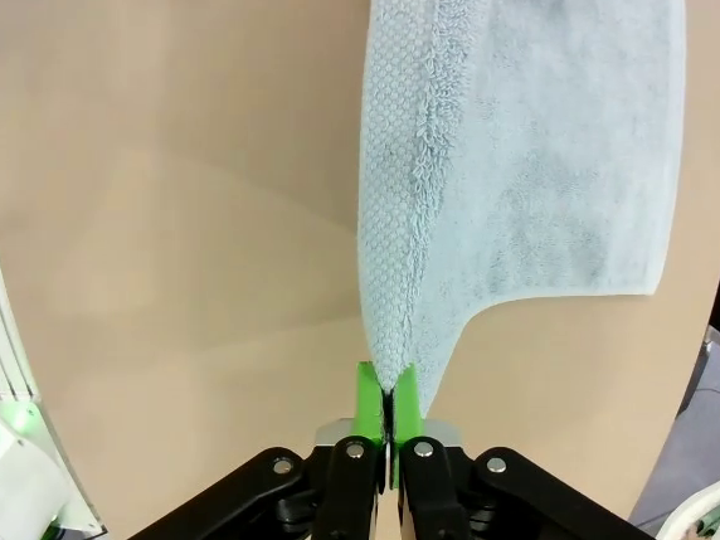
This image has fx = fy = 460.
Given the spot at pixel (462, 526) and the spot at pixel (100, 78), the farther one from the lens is the spot at pixel (100, 78).
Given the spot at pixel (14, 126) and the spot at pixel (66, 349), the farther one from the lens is the spot at pixel (66, 349).
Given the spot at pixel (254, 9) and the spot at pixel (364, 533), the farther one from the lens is the spot at pixel (254, 9).
